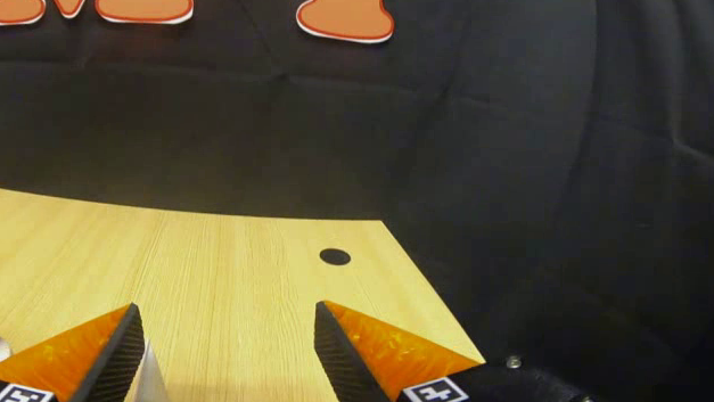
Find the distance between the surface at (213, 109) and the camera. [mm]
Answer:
526
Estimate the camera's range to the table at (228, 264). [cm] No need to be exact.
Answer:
52
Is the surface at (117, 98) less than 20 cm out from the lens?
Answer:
No
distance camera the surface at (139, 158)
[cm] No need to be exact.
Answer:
53
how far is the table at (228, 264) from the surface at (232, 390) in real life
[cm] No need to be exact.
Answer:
24
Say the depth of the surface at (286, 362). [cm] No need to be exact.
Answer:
38
